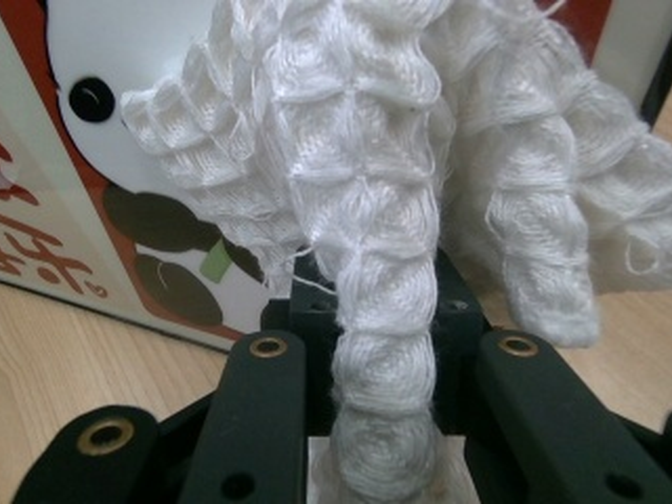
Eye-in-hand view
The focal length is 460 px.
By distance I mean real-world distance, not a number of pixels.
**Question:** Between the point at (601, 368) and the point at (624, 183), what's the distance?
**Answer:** Approx. 12.0 cm

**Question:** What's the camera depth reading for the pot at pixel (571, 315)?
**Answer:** I don't see the pot anywhere in the frame.

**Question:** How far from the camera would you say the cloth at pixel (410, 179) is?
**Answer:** Approx. 7.3 cm

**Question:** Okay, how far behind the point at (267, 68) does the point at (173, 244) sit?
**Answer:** Approx. 8.4 cm

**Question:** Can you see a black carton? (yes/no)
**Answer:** No

